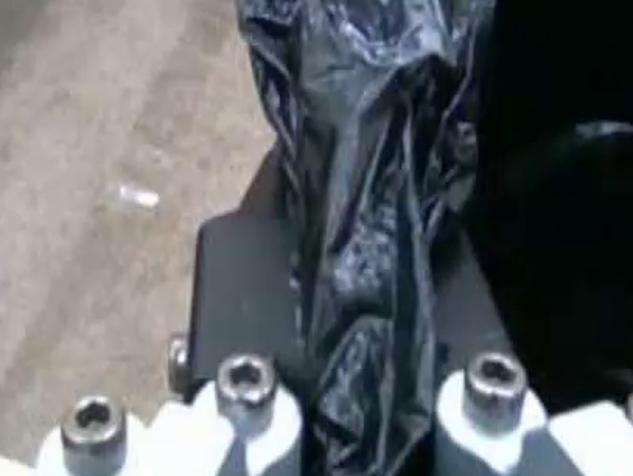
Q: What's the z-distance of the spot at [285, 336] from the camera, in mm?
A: Roughly 103 mm from the viewpoint.
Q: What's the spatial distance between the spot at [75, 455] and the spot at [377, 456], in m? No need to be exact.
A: My estimate is 0.04 m.
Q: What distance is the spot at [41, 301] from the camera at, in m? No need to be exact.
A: Depth: 0.58 m.
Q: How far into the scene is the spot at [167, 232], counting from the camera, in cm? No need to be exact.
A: I'd estimate 65 cm.
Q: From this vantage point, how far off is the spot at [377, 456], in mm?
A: It's about 95 mm away.
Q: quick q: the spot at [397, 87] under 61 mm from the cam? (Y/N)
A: N
